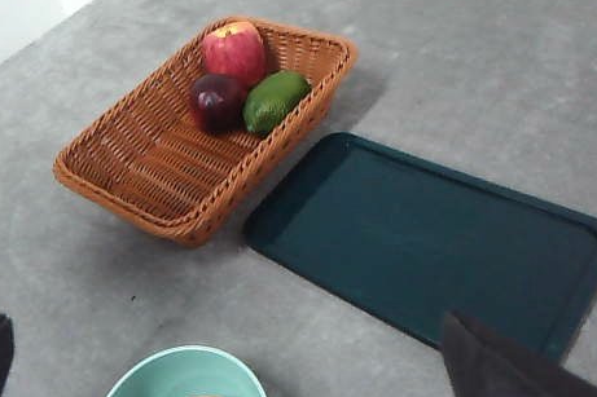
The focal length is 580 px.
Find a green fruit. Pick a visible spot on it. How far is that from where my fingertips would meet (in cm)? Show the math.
Where the fingertips would meet: at (231, 331), depth ≈ 12.3 cm
Green fruit: at (273, 100), depth ≈ 56.3 cm
Ahead = object depth - fingertip depth = 56.3 - 12.3 = 44.0 cm
Right of the fingertips ≈ 4.4 cm
Down from the fingertips ≈ -11.8 cm
Straight-line distance = √(ahead² + right² + down²) = √(44.0² + 4.4² + (-11.8)²) = 45.8 cm
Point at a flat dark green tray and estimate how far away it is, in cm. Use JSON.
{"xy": [424, 238], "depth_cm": 48.5}
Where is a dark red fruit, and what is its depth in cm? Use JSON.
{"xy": [216, 102], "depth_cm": 58.0}
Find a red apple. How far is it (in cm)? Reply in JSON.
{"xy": [235, 51], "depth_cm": 61.4}
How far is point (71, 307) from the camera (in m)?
0.524
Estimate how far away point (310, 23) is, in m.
0.743
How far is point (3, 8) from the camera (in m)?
1.476
